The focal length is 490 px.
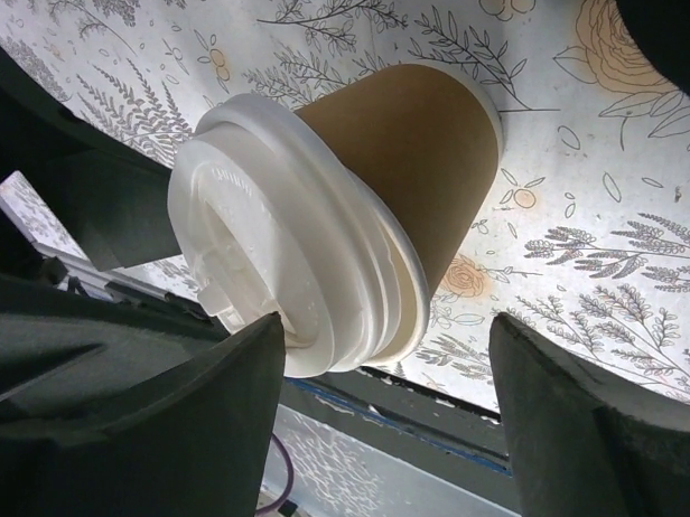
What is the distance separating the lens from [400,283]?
0.421ft

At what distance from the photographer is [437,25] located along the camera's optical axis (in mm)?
173

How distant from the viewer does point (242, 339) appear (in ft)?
0.394

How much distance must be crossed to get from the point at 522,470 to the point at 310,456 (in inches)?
20.99

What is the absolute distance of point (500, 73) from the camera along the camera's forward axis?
17.0 centimetres

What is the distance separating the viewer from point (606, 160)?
166 mm

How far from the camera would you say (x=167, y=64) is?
0.926 feet

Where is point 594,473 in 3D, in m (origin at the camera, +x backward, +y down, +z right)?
(-0.070, 0.033, 0.038)

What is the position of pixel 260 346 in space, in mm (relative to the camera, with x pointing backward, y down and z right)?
(-124, 22, -21)

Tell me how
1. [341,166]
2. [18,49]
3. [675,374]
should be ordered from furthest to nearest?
[18,49] > [675,374] > [341,166]

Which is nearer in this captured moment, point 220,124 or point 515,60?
point 220,124

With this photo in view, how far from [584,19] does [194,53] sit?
19.7cm

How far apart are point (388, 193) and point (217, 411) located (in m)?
0.067

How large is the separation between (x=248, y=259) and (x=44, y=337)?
0.183 ft

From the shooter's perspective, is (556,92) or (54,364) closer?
(54,364)

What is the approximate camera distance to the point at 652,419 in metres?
0.065

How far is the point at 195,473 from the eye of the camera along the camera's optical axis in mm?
85

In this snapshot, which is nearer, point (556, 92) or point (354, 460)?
point (556, 92)

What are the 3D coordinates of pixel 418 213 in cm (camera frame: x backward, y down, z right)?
(-13.2, -1.2, 2.0)

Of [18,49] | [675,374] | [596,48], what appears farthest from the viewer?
[18,49]

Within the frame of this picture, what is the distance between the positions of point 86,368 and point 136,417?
0.260 feet

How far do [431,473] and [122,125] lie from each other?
37.4 cm

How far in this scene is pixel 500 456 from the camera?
340 mm
